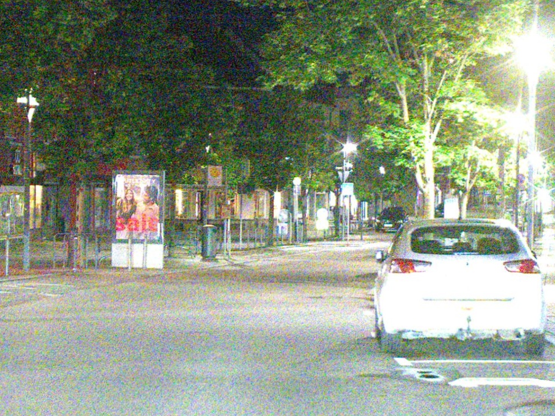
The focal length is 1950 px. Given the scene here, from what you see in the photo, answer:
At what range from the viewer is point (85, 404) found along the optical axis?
15621 mm

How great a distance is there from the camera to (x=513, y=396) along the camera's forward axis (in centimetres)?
1604

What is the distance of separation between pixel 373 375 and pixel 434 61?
2080 cm

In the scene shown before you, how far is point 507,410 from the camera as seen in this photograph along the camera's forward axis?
15.1 m

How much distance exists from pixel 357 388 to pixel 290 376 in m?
1.39

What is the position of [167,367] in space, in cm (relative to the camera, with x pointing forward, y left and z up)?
(1930, 109, -157)

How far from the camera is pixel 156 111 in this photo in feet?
174

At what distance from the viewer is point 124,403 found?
1558cm

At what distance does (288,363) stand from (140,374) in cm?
169

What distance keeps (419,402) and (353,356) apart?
194 inches

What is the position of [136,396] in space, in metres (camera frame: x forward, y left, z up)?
(16.22, 1.17, -1.56)

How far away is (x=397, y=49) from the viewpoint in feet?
132

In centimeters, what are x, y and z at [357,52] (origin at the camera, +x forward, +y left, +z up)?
(3693, -152, 291)

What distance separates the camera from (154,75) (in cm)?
5336

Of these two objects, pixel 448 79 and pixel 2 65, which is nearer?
pixel 448 79

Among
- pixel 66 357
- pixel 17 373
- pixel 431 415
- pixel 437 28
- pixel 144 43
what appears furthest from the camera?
pixel 144 43

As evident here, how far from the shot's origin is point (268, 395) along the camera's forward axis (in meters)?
16.1

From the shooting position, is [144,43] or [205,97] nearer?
[144,43]

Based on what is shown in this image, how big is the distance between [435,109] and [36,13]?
8.12 meters

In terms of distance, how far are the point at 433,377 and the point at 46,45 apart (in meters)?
21.7

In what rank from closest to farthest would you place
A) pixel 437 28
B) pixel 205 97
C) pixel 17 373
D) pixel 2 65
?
1. pixel 17 373
2. pixel 437 28
3. pixel 2 65
4. pixel 205 97

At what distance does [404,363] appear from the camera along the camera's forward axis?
19.4m
